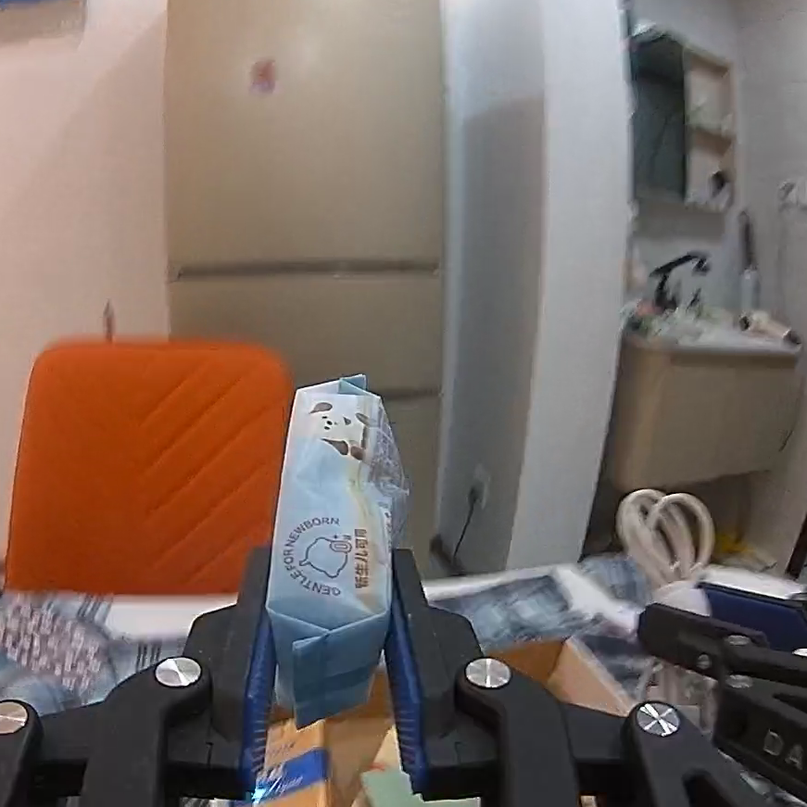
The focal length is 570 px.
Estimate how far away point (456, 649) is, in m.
0.09
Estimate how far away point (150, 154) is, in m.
1.34
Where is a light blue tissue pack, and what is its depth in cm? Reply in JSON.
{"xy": [343, 491], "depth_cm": 11.6}
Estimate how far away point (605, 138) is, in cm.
107.2
